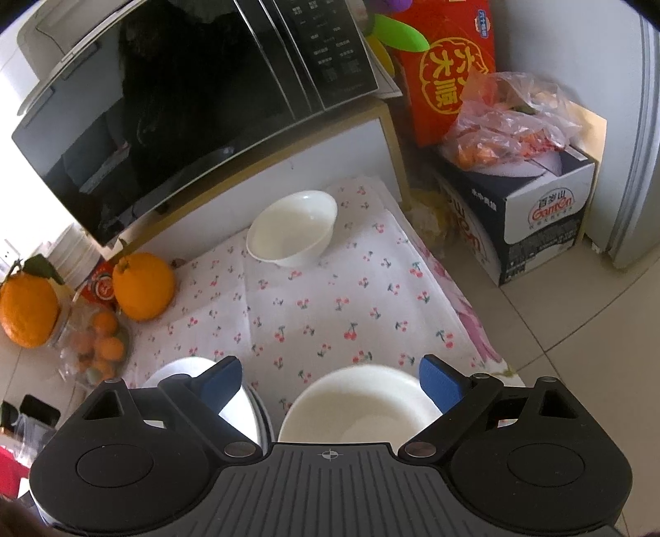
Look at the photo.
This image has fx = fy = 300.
depth of the microwave at [186, 103]: 29cm.
pixel [333, 172] z distance from camera: 45cm.
pixel [270, 105] depth (from camera): 32cm.
Distance (the microwave at [186, 103], pixel [482, 250]): 59cm.
pixel [183, 148] distance from viewpoint: 33cm.
pixel [482, 250] camera depth: 59cm.
camera range to pixel [305, 346]: 30cm.
